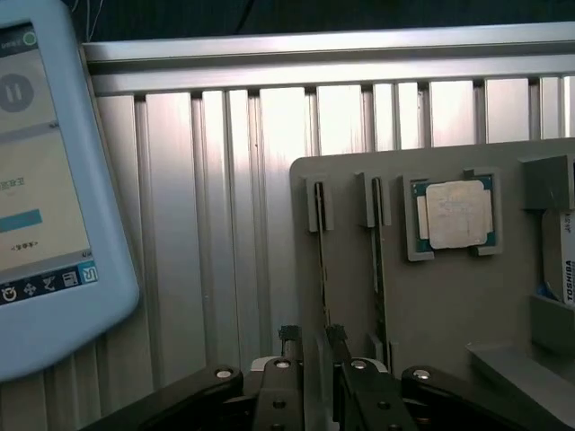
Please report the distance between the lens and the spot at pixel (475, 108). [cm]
25.3 cm

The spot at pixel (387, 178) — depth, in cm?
24.3 cm

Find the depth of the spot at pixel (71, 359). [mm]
254 mm

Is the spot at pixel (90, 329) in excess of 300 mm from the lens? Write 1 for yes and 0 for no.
0

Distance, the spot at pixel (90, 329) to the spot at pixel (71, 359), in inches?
2.5 in

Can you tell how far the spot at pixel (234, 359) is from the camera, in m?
0.254 m

